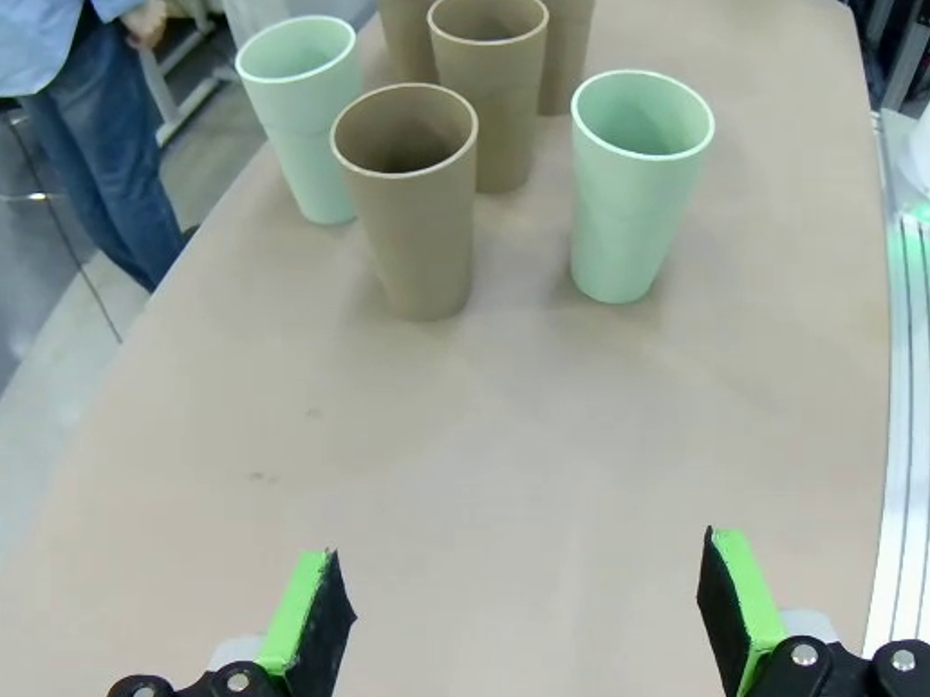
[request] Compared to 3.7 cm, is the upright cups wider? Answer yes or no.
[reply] Yes.
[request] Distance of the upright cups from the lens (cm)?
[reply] About 40.6 cm.
